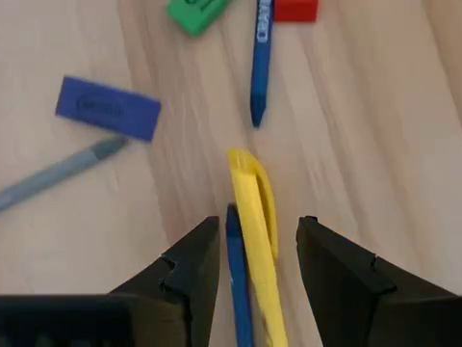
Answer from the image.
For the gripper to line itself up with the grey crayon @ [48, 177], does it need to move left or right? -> left
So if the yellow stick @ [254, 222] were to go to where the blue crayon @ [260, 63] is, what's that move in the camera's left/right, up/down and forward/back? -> right 0.003 m / up 0.072 m / forward 0.004 m
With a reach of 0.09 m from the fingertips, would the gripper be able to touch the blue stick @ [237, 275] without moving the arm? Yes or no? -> yes
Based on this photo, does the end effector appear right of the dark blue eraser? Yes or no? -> yes
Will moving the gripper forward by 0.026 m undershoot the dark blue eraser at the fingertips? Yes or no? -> yes
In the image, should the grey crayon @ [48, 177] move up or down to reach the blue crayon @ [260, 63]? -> up
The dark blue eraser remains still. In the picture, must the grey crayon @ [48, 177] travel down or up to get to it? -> up
